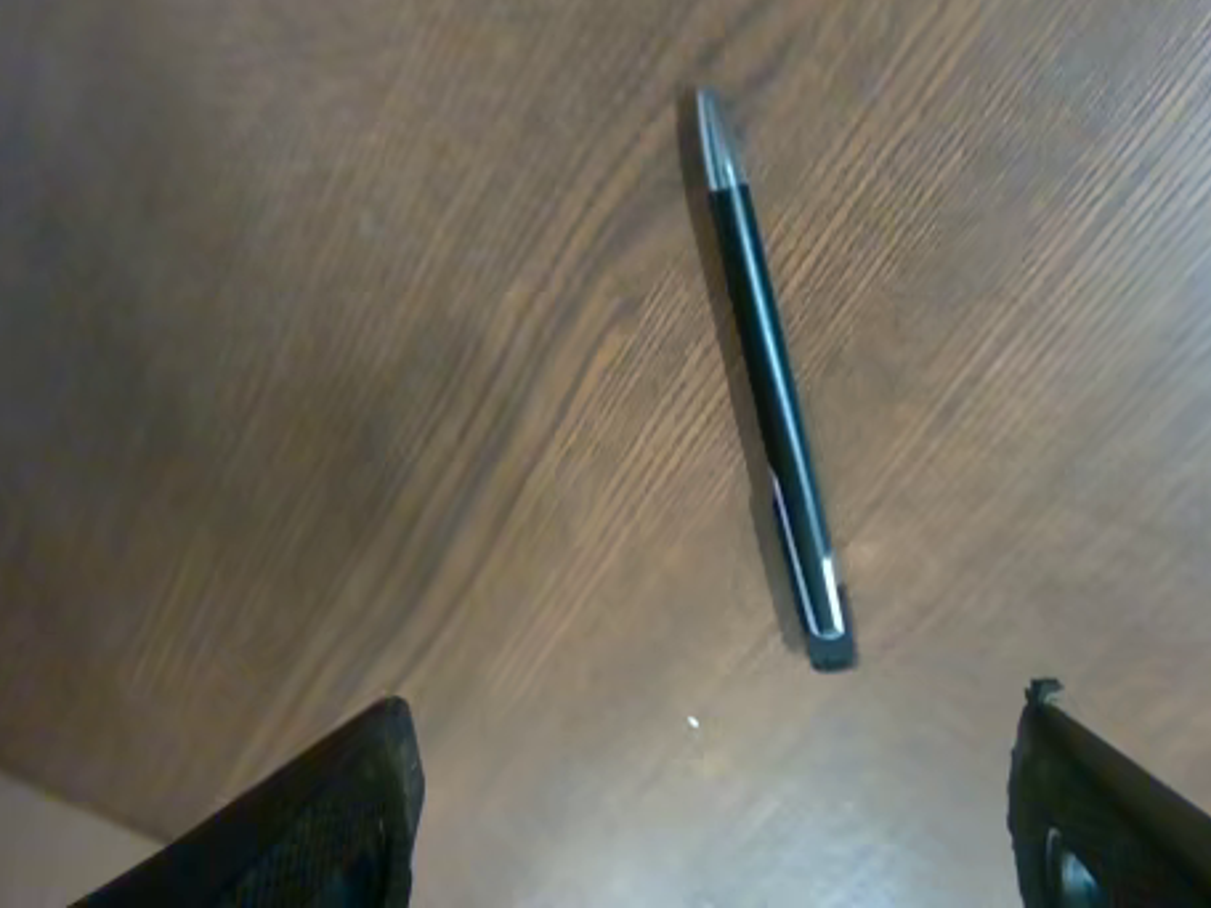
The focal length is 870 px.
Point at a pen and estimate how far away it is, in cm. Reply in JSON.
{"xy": [806, 537], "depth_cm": 20.8}
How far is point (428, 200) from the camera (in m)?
0.194
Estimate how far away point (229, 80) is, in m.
0.190
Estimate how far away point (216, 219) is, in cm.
20.1
